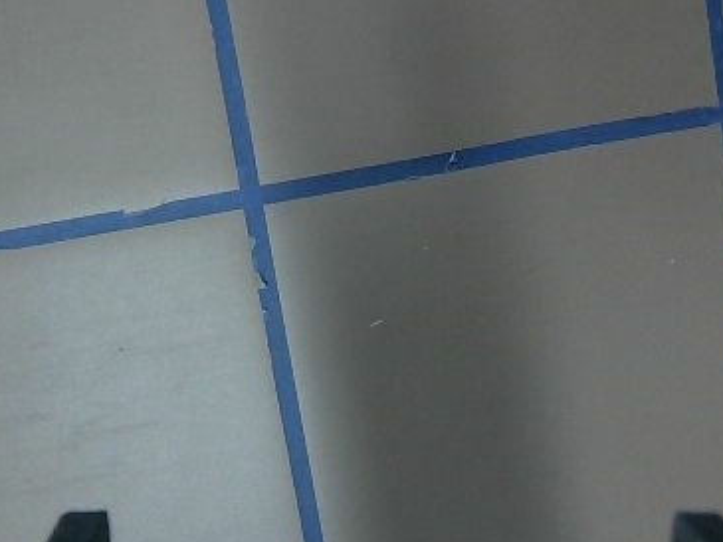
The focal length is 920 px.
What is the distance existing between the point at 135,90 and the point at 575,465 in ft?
0.97

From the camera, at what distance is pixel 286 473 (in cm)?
48.4

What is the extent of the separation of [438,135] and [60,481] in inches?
10.37

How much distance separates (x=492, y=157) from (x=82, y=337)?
0.742 ft

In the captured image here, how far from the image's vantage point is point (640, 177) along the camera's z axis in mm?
467

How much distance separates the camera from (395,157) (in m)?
0.46

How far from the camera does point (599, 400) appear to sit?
48.7 centimetres

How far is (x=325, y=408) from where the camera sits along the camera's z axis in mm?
479

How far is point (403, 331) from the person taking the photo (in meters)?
0.47

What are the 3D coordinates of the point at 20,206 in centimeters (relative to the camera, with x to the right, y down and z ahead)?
(-17.0, -3.2, 45.0)

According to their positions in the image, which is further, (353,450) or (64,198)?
(353,450)

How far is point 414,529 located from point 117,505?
155mm

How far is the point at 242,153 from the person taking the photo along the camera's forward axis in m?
0.45

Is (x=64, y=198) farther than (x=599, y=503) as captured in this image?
No

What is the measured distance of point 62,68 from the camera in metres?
0.44

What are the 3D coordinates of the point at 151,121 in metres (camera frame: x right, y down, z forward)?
(-0.104, -0.074, 0.447)

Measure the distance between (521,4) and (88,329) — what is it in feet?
0.89

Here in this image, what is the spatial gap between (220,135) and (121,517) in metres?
0.21

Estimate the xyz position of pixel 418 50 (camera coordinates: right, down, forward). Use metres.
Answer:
(0.028, -0.109, 0.449)

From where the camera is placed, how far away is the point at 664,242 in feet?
1.55

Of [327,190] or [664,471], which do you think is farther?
[664,471]
